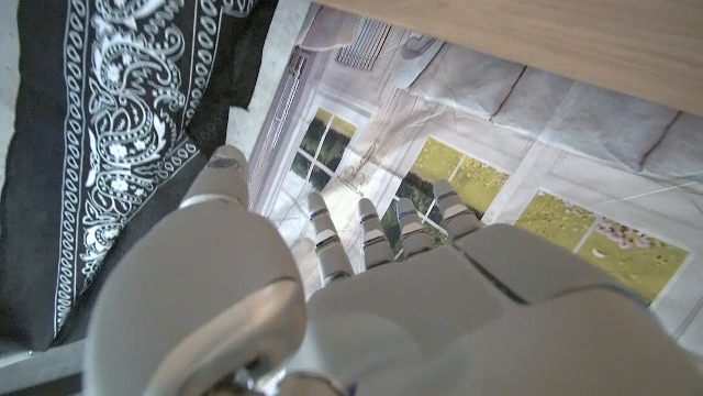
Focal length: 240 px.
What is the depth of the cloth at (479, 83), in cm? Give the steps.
Physical span: about 16.6 cm
Endpoints: (427, 66), (509, 94)
Apparent span = sqrt((509 - 427)^2 + (94 - 66)^2) = 87 px
Depth = focal length * physical span / apparent span = 240 * 16.6 / 87 = 45.8 cm
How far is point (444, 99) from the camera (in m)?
0.48
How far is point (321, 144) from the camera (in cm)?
66.8
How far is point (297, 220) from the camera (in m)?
0.67
